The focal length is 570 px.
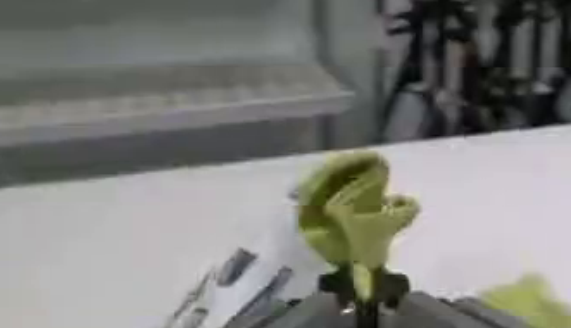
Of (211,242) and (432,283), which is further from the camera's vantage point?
(211,242)

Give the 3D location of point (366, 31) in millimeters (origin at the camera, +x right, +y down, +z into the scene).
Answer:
(148, -240, 1021)

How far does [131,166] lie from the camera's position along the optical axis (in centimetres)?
142.7

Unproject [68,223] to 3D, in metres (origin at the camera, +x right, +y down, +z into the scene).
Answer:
(-0.199, 0.054, 0.542)

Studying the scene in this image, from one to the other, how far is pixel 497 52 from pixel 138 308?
1.11m

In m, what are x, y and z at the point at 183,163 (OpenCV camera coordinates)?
(-0.250, -0.003, 1.442)

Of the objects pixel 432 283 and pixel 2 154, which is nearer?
pixel 432 283

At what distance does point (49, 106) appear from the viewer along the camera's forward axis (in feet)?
3.73

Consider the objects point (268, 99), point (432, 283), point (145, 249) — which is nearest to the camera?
point (432, 283)

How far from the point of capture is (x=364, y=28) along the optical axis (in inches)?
40.56

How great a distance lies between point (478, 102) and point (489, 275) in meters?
0.84

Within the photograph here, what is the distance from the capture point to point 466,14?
1150mm

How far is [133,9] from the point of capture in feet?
4.38

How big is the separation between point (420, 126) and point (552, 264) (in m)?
0.91

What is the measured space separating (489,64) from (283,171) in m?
0.85

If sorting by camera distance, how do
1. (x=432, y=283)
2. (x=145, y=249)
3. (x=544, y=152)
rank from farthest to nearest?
(x=544, y=152)
(x=145, y=249)
(x=432, y=283)

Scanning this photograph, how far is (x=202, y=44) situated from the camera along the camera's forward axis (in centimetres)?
138.4

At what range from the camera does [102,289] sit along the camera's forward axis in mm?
441

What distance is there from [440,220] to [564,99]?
114.8 cm

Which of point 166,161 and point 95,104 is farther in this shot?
point 166,161

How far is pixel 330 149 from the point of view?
149.0cm

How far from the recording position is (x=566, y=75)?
1.45 m

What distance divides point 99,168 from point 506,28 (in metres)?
1.01
